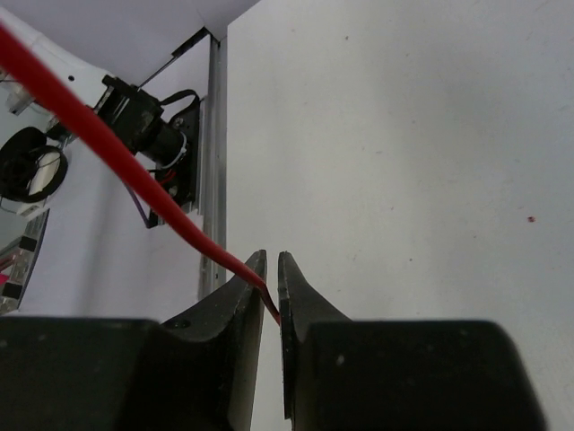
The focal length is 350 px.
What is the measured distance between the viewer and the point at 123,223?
1.938ft

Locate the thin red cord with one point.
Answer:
[108, 144]

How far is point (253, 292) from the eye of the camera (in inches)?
4.29

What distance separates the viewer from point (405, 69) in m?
0.38

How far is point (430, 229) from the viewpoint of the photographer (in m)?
0.29

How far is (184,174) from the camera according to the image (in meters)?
0.53

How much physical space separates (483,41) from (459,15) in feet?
0.17

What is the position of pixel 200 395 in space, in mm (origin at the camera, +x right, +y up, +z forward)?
(-15, -31, 61)

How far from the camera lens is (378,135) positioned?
36.4 cm

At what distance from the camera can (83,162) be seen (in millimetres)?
814

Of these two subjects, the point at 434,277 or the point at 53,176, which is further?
the point at 53,176

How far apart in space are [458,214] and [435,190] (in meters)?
0.03

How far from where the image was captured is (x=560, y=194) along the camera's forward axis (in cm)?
24.9

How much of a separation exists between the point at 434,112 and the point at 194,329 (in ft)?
1.10

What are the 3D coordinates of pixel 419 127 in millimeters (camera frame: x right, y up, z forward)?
(128, 91, 339)

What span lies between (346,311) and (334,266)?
0.25 metres

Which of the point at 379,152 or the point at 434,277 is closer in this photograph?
the point at 434,277

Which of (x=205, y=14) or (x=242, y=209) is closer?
(x=242, y=209)
